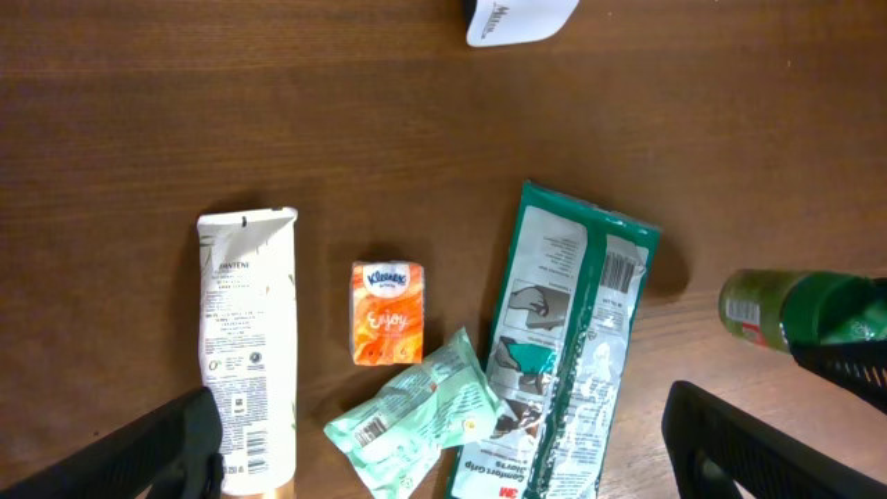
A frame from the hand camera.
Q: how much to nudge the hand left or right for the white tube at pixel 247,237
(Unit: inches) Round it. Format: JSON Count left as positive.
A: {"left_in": 5}
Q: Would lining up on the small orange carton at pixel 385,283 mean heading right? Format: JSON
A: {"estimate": false}
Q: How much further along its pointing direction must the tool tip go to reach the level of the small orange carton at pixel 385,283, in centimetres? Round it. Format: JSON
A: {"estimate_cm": 22}
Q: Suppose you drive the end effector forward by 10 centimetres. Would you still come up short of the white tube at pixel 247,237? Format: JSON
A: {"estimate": true}
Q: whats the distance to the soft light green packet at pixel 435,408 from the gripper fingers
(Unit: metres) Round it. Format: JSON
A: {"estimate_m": 0.25}
